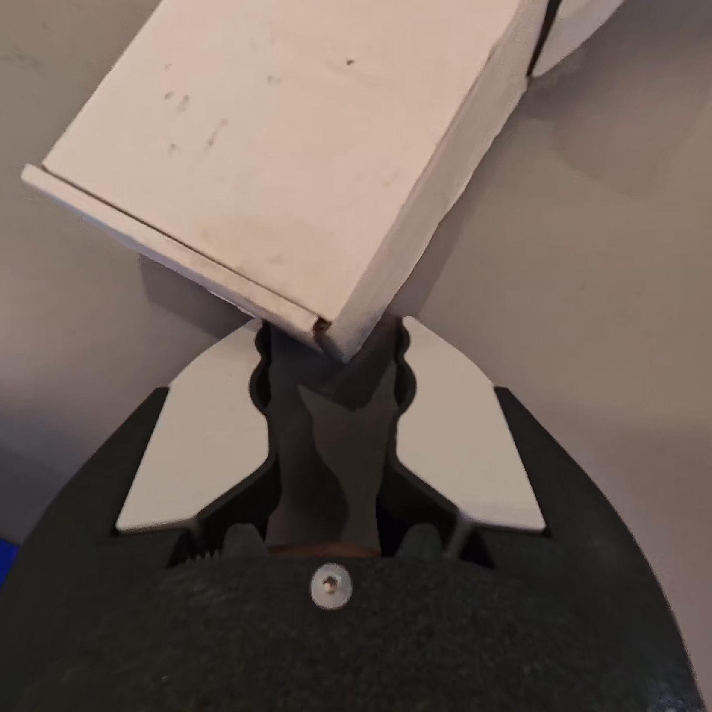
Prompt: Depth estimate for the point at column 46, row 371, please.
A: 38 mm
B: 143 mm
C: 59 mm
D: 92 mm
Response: B

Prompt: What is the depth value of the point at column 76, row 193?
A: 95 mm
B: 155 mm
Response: A

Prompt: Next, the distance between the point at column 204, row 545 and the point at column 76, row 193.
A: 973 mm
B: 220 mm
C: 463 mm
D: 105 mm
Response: D

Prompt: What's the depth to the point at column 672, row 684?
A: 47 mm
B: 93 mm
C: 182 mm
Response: A

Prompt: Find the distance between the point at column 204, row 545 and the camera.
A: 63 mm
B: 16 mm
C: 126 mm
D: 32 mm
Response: A

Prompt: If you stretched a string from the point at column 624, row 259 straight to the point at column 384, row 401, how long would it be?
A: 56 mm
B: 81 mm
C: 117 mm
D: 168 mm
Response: C

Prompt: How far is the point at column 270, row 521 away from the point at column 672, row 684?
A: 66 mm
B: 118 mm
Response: B

